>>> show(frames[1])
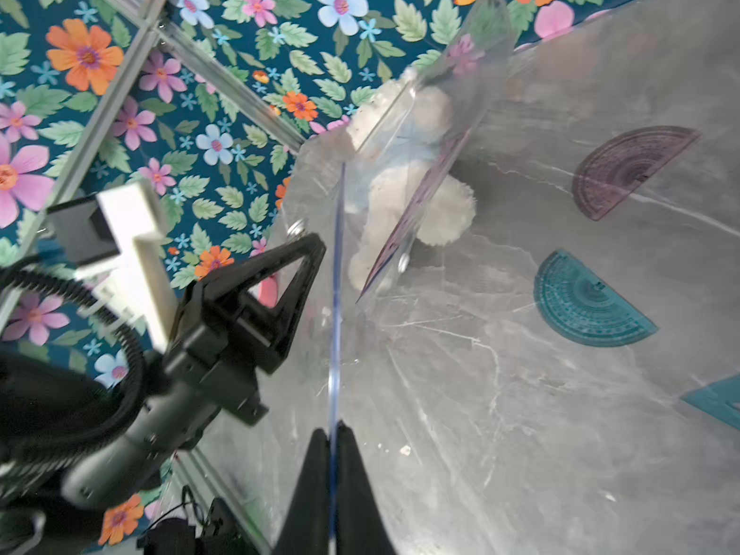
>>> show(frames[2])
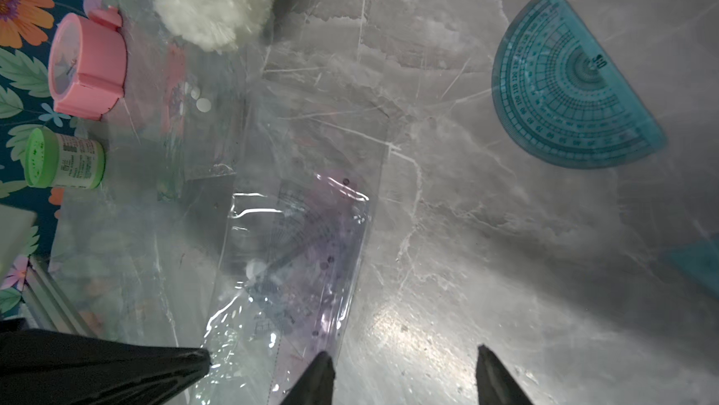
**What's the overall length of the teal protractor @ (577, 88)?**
~9.2 cm

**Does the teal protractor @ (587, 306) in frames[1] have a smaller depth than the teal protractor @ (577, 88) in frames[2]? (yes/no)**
no

